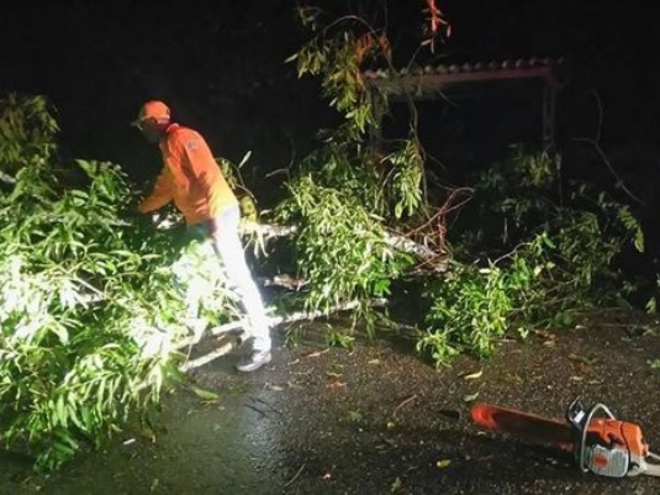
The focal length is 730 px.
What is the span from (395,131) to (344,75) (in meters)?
2.62

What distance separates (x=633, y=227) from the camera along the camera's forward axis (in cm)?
658

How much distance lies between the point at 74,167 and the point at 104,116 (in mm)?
5112

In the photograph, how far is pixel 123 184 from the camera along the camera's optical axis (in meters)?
5.10

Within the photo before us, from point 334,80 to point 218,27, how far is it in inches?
183

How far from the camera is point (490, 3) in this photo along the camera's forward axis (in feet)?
30.7

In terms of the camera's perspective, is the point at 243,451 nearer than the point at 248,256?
Yes

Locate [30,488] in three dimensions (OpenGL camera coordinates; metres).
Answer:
(-1.62, -1.30, -3.98)

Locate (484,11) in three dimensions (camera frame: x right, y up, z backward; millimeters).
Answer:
(1998, 3052, -9410)

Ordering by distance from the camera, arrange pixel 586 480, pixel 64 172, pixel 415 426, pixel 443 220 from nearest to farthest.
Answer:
pixel 586 480
pixel 415 426
pixel 64 172
pixel 443 220

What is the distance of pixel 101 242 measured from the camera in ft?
15.5

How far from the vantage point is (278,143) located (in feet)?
32.9

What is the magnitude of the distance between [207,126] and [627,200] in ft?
18.9

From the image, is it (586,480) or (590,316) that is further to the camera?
(590,316)

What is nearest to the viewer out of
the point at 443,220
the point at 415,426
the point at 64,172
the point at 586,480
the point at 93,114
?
the point at 586,480

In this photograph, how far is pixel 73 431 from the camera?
171 inches

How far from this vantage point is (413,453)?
13.3 ft

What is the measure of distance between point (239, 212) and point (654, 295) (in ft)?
12.2

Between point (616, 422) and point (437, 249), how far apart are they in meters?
3.27

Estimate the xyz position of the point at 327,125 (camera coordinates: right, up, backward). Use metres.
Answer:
(-0.03, 1.68, -10.06)

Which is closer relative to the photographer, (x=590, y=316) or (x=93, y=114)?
(x=590, y=316)

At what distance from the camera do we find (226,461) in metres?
4.17

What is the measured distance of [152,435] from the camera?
4475 mm
